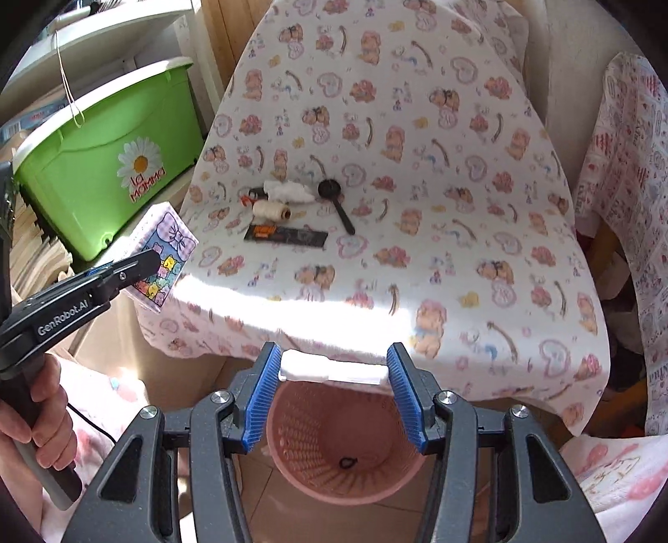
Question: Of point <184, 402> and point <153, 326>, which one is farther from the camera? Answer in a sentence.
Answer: Point <184, 402> is the farther one.

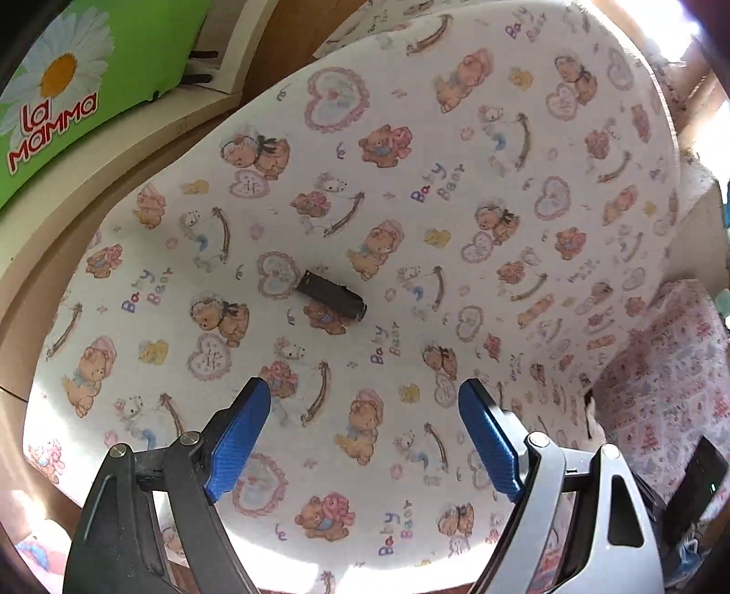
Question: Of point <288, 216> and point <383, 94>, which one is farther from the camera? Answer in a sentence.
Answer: Point <288, 216> is the farther one.

